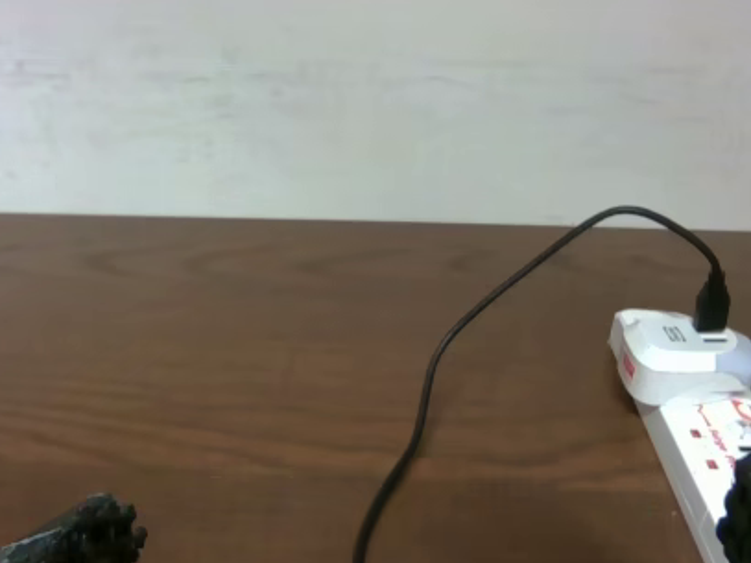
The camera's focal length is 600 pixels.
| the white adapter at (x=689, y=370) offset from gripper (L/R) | right: 6 inches |
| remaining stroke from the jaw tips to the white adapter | 8 inches |
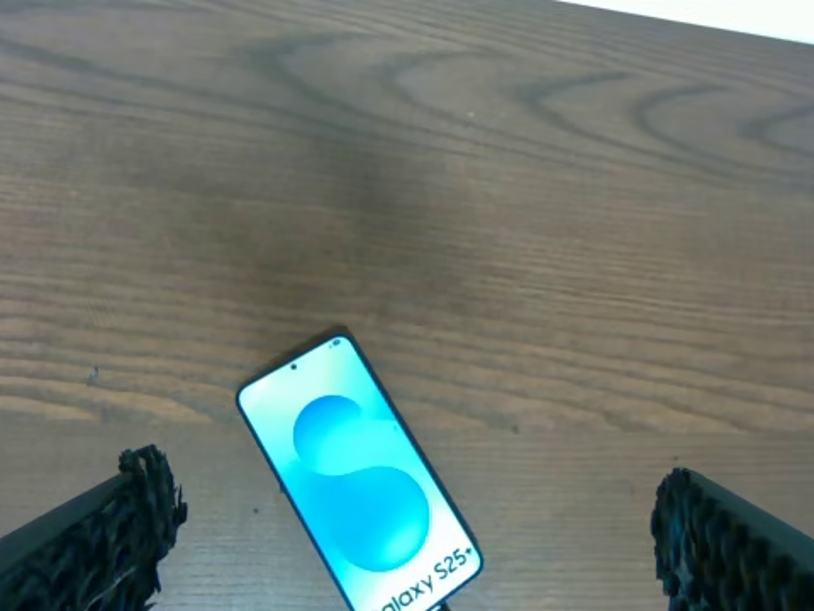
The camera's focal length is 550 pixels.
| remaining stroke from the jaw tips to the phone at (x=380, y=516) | 6 inches |
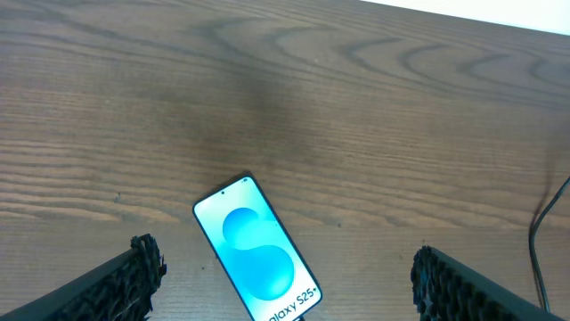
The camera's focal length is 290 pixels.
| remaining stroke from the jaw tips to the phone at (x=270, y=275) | 6 inches |
